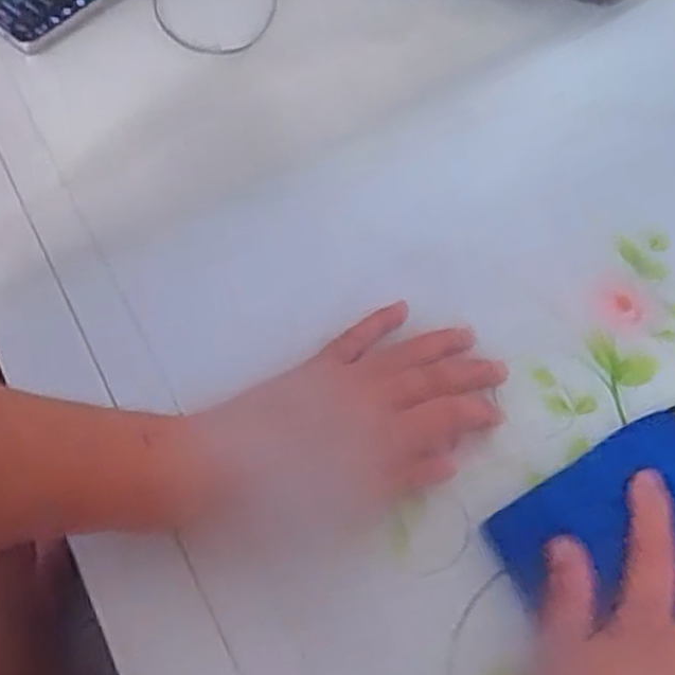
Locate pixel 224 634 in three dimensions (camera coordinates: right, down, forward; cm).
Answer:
(-5.7, 14.4, 43.8)

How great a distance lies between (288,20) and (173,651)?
0.464 m

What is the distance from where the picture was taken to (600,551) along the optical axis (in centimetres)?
45.4

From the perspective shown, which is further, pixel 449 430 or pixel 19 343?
pixel 19 343

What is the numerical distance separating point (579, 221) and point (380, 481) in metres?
0.244

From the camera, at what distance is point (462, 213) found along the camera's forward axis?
579 mm

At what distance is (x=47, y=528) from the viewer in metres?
0.403

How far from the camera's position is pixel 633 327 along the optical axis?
21.41 inches

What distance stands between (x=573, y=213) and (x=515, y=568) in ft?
0.828

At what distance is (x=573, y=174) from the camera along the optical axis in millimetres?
589

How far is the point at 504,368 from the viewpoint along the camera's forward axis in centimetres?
51.4

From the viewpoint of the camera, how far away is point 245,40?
638mm

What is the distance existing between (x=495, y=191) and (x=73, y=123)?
0.321 metres

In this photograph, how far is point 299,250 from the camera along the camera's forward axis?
56.7 cm

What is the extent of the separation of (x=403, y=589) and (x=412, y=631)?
0.76 inches

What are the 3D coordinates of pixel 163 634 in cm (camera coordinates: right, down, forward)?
(-8.6, 14.3, 43.2)

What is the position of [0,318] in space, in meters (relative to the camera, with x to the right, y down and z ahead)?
(-0.216, -0.013, 0.530)

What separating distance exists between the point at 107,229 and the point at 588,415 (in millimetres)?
329

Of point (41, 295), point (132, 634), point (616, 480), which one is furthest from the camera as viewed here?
point (41, 295)

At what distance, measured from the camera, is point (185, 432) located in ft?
1.431

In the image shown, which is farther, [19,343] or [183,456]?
[19,343]

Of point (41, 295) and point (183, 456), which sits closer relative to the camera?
point (183, 456)

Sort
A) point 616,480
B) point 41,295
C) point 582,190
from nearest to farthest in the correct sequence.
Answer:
point 616,480 < point 41,295 < point 582,190
